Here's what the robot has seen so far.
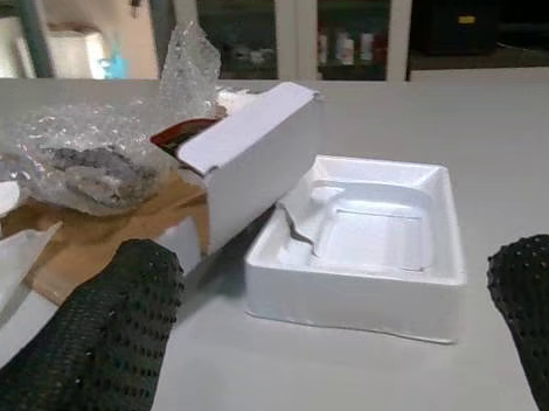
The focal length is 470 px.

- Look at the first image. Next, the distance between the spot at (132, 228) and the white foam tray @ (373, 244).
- Approximately 15.1 centimetres
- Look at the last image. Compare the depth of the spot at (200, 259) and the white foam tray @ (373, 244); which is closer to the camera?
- The spot at (200, 259)
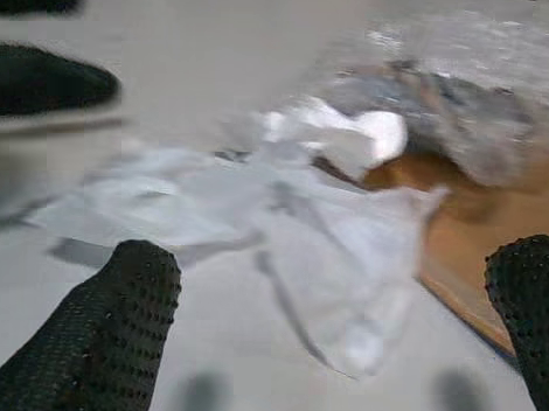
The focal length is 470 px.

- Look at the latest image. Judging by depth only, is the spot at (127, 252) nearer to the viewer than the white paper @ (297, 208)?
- Yes
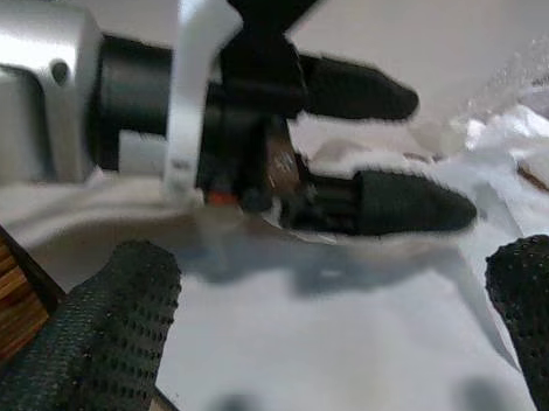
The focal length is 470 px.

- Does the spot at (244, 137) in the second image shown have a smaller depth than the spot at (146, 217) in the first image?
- Yes
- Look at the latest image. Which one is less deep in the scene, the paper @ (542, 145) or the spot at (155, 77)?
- The spot at (155, 77)
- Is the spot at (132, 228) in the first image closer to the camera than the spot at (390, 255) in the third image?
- No
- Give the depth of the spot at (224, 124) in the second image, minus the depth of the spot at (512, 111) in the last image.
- 6.8 centimetres
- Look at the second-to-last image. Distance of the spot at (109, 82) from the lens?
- Approximately 19.0 centimetres
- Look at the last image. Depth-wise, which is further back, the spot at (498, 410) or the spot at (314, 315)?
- The spot at (314, 315)
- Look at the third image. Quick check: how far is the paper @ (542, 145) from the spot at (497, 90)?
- Approximately 7.5 centimetres
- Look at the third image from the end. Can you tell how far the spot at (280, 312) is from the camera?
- Approximately 22.5 centimetres
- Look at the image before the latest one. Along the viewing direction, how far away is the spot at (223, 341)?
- Approximately 15.2 centimetres
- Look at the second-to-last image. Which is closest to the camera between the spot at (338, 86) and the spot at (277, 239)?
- The spot at (277, 239)
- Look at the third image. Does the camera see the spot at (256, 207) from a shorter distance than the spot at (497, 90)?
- Yes
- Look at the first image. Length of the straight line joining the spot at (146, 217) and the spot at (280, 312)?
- Approximately 13.6 centimetres
